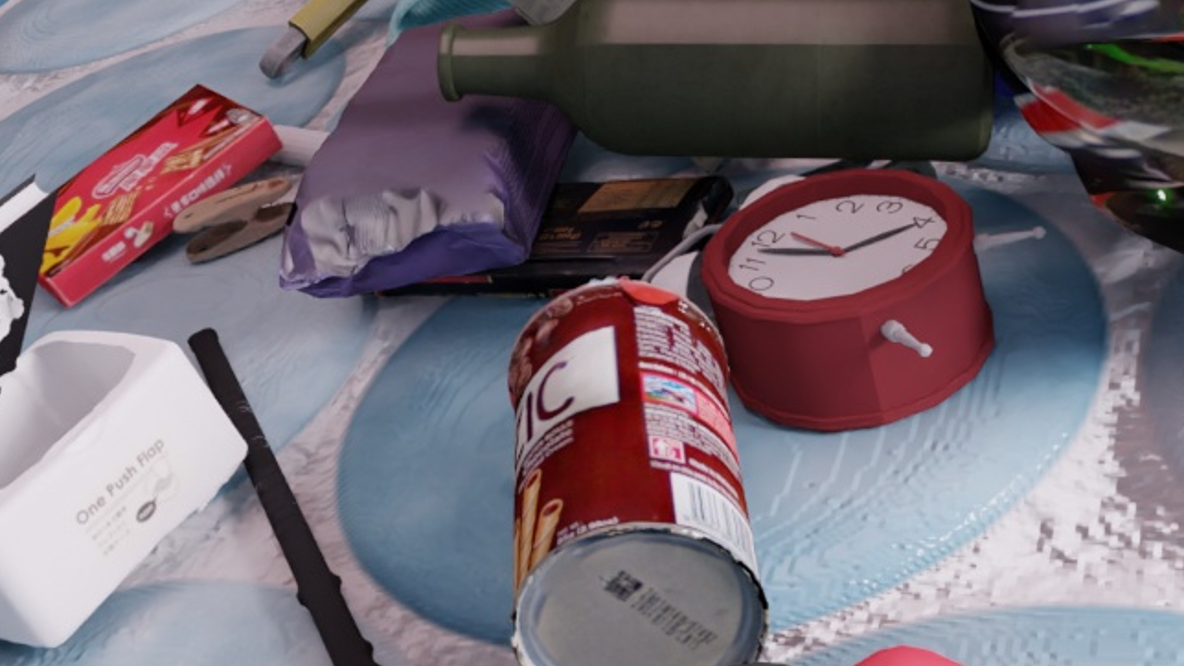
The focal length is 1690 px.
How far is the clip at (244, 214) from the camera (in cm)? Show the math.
Edge pixels: (173, 229), (300, 181)
Actual size ≈ 6.4 cm
Apparent size = √((300 - 173)² + (229 - 181)²) = 136 px
Distance from the camera = focal length × actual size / apparent size = 1690 × 6.4 / 136 = 79.5 cm
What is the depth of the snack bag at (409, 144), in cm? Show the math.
Edge pixels: (441, 27), (279, 273)
Actual size ≈ 12.6 cm
Apparent size = √((441 - 279)² + (273 - 27)²) = 295 px
Distance from the camera = focal length × actual size / apparent size = 1690 × 12.6 / 295 = 72.2 cm
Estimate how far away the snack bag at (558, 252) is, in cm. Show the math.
Edge pixels: (383, 293), (716, 222)
Actual size ≈ 14.1 cm
Apparent size = √((716 - 383)² + (293 - 222)²) = 340 px
Distance from the camera = focal length × actual size / apparent size = 1690 × 14.1 / 340 = 70.1 cm
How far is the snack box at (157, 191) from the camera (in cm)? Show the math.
Edge pixels: (41, 285), (265, 116)
Actual size ≈ 14.1 cm
Apparent size = √((265 - 41)² + (285 - 116)²) = 281 px
Distance from the camera = focal length × actual size / apparent size = 1690 × 14.1 / 281 = 84.8 cm
